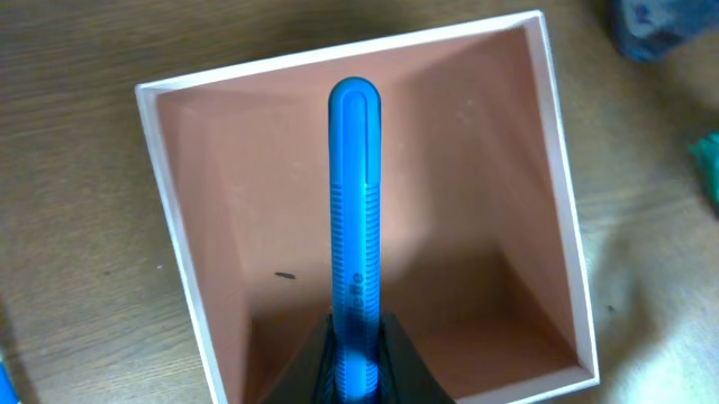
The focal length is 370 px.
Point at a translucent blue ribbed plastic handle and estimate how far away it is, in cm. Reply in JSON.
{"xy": [355, 119], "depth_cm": 7.1}
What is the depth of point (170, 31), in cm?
24.7
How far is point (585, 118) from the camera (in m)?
0.276
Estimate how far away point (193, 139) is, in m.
0.219
